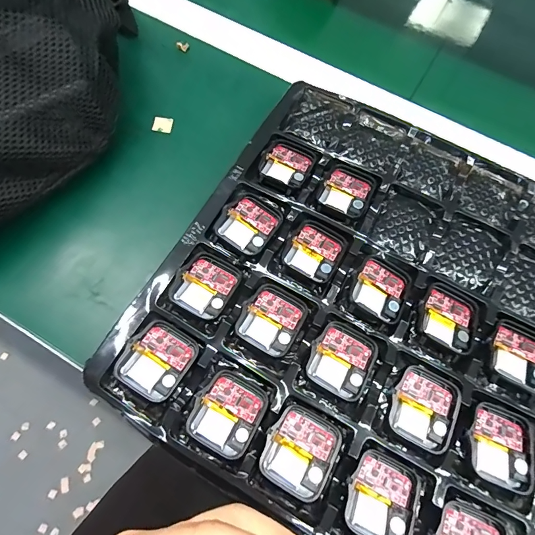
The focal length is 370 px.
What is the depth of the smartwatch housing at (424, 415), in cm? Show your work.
Edge pixels: (392, 392), (454, 426)
True span ≈ 4.2 cm
Apparent span = √((454 − 392)² + (426 − 392)²) = 71 px
Depth = focal length × true span ÷ apparent span = 370 × 4.2 ÷ 71 = 21.9 cm
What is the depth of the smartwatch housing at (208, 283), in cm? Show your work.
Edge pixels: (218, 262), (190, 312)
True span ≈ 3.8 cm
Apparent span = √((218 − 190)² + (312 − 262)²) = 57 px
Depth = focal length × true span ÷ apparent span = 370 × 3.8 ÷ 57 = 24.7 cm
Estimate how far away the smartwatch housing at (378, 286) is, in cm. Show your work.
Edge pixels: (357, 275), (401, 303)
True span ≈ 3.5 cm
Apparent span = √((401 − 357)² + (303 − 275)²) = 52 px
Depth = focal length × true span ÷ apparent span = 370 × 3.5 ÷ 52 = 24.9 cm
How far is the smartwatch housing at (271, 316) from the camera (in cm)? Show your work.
Edge pixels: (285, 294), (257, 348)
True span ≈ 3.9 cm
Apparent span = √((285 − 257)² + (348 − 294)²) = 61 px
Depth = focal length × true span ÷ apparent span = 370 × 3.9 ÷ 61 = 23.7 cm
